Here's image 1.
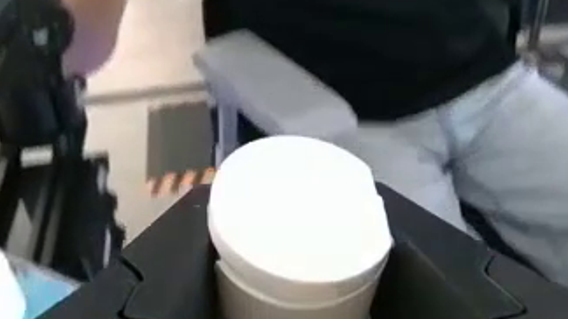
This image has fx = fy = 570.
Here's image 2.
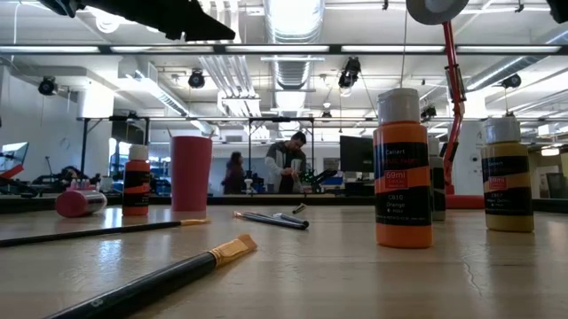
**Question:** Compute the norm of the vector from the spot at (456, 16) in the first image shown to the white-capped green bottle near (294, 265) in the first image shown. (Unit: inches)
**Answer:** 27.4 inches

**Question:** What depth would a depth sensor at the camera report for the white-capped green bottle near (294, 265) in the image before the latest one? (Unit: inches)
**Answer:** 3.1 inches

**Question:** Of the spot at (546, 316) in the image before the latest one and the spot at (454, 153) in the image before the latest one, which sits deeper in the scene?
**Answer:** the spot at (454, 153) in the image before the latest one

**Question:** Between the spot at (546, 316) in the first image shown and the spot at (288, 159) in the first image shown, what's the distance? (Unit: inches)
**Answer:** 1.7 inches

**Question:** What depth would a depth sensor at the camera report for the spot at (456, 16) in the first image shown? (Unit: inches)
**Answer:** 28.1 inches

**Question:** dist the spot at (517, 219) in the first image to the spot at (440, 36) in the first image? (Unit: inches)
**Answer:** 10.0 inches

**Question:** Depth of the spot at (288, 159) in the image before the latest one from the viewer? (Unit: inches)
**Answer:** 3.6 inches

